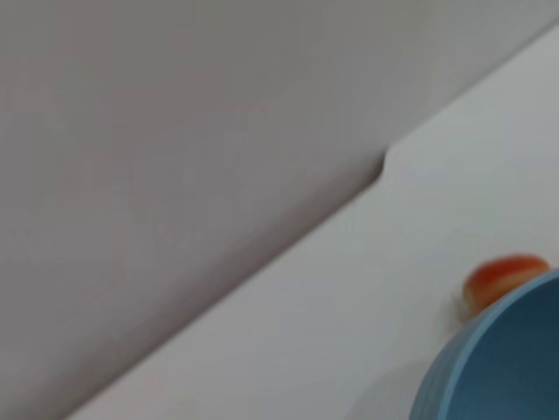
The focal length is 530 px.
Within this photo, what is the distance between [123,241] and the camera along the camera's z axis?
0.32 metres

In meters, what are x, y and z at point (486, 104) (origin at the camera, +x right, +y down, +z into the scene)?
(0.193, -0.098, 0.486)

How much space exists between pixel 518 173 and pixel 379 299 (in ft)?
0.54

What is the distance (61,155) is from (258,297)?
0.496ft

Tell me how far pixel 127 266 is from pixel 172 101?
106mm

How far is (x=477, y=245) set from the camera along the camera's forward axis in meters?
0.36

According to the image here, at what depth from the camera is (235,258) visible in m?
0.40

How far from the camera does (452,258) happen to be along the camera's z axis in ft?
1.17

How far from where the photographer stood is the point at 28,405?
322 millimetres

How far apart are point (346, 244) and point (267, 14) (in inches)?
6.33

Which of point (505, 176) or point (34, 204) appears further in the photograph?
point (505, 176)

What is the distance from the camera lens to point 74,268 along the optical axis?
0.994 feet

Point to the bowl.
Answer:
[511, 364]

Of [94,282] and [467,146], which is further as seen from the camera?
[467,146]

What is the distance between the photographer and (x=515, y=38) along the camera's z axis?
0.55 m

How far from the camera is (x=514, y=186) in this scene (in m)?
0.40

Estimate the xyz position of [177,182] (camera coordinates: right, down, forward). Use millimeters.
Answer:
(-59, -18, 329)

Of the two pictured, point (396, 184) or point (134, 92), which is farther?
point (396, 184)
